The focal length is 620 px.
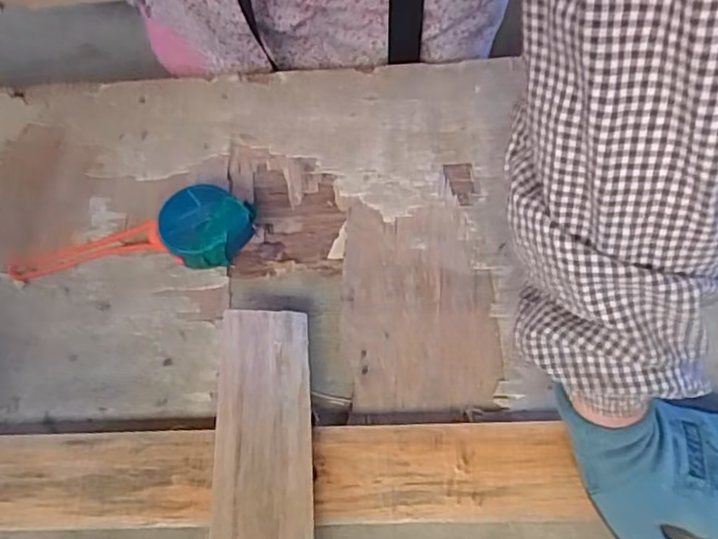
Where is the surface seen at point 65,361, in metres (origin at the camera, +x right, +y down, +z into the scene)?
(-0.219, 0.069, 0.460)

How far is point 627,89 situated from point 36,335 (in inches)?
17.14

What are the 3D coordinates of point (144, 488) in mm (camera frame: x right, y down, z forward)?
(-140, 143, 403)

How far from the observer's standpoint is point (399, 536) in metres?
0.40

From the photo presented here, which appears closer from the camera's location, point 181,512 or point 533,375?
point 181,512

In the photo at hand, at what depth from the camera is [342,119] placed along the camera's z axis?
21.37 inches

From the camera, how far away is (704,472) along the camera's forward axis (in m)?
0.36

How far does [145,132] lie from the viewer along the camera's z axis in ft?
1.80

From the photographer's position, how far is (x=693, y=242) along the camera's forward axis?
10.57 inches

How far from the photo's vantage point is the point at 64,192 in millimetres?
526

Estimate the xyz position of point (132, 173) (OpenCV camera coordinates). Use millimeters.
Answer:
(-195, -82, 530)

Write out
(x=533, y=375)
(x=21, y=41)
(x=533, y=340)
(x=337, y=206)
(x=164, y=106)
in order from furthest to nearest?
(x=21, y=41), (x=164, y=106), (x=337, y=206), (x=533, y=375), (x=533, y=340)

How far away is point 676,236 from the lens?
0.27 metres

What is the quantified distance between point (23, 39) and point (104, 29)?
0.17 metres

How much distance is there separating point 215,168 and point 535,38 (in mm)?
335

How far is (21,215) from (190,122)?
0.16 metres

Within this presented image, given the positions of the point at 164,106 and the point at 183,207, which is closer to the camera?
the point at 183,207

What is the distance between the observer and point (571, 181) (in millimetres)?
275

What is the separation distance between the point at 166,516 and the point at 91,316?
0.17 metres

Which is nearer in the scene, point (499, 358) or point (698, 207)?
point (698, 207)

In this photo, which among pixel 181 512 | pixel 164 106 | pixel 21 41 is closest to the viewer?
pixel 181 512

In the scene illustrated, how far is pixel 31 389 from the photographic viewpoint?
0.45 metres

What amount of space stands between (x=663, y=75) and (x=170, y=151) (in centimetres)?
41.2
